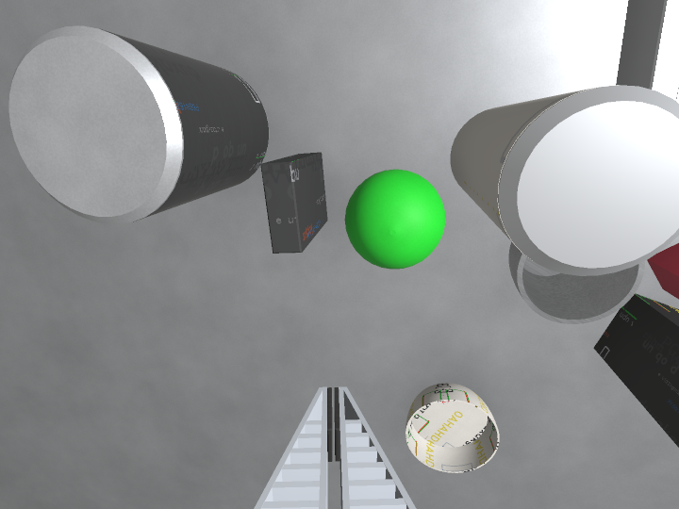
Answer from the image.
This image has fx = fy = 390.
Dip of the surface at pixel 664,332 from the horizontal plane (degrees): 90
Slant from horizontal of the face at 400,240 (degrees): 11
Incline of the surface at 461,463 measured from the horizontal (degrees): 86
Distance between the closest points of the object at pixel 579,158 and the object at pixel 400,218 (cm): 1.2
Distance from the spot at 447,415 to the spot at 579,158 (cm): 23.4
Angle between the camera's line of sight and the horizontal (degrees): 70
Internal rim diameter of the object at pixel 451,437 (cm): 6.1
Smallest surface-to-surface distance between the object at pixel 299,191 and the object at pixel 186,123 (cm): 1.9
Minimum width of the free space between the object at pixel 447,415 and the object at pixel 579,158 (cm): 13.1
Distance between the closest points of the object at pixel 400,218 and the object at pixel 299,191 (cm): 1.6
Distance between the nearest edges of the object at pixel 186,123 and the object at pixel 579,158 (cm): 11.2
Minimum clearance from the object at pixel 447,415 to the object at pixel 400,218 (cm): 10.1
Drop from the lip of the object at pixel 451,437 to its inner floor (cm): 2.0
